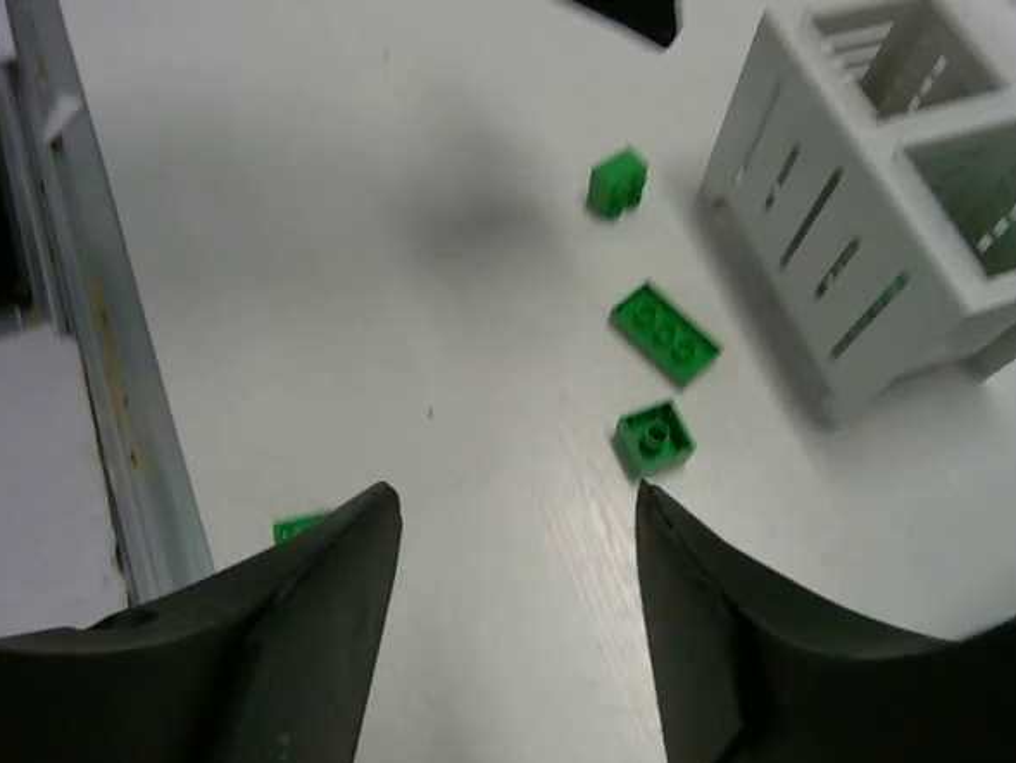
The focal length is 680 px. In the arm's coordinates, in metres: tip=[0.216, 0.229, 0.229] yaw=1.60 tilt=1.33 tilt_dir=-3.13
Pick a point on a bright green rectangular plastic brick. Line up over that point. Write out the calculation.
Bright green rectangular plastic brick: at (673, 344)
Spot straight below the gripper: (510, 638)
Error right in the picture ≈ 0.091 m
Error up in the picture ≈ 0.165 m
Picture right, in the arm's axes = (cos(yaw), sin(yaw)) = (cos(1.60), sin(1.60)) = (-0.029, 1.000)
Picture up, in the arm's axes = (-sin(yaw), cos(yaw)) = (-1.000, -0.029)
Move = error right × picture right + error up × picture up = 0.091 × (-0.029, 1.000) + 0.165 × (-1.000, -0.029) = (-0.168, 0.086) m
New position = tip + move = (0.216, 0.229) + (-0.168, 0.086) = (0.048, 0.315) m
Distance to move = √((-0.168)² + 0.086²) = 0.189 m
Already lined up (within 0.02 m)? 0.189 ≥ 0.02, so no
